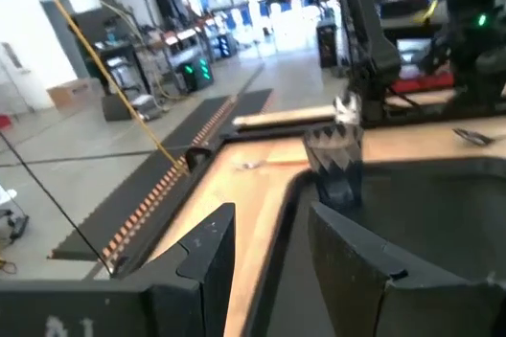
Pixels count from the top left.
The black rectangular tray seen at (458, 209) has a depth from the camera of forty-three centimetres.
Along the tool axis, the dark faceted cup sits beyond the tool tip by thirty-four centimetres.
The dark faceted cup lies to the gripper's right.
